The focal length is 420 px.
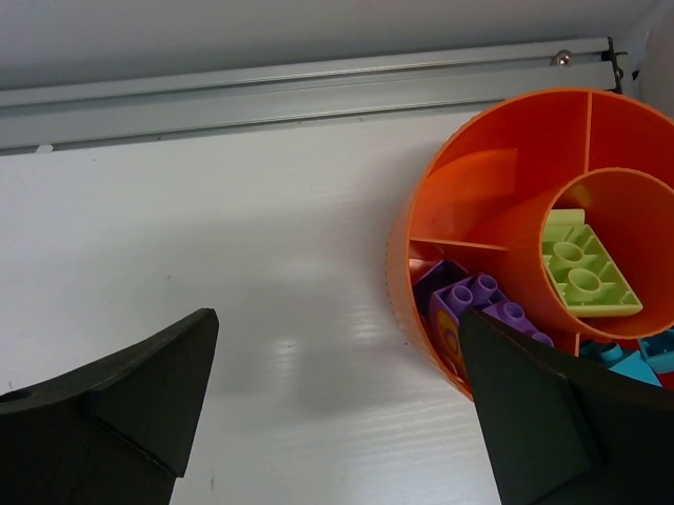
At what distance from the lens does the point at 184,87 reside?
0.894 ft

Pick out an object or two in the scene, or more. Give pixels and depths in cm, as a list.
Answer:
- orange tub [463,194]: 24.6 cm

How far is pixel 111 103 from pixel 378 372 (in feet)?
0.81

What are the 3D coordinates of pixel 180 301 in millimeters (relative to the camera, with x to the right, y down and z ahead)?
(-101, 27, 253)

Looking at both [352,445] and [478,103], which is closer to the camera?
[352,445]

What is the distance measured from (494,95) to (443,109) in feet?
0.13

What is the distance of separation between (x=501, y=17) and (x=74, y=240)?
317 mm

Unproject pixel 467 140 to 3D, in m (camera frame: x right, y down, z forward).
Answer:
(0.061, -0.058, 0.206)

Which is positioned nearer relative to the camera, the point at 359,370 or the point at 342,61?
the point at 359,370

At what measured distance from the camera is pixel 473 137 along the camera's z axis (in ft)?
0.67

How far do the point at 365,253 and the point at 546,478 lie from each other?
7.23 inches

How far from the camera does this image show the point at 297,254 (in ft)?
0.85

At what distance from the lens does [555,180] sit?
8.00 inches

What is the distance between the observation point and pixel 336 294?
258 mm

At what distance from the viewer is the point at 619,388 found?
75mm

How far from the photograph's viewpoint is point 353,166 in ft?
0.88

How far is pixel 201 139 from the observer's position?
26.3 cm

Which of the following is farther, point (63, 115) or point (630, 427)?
point (63, 115)
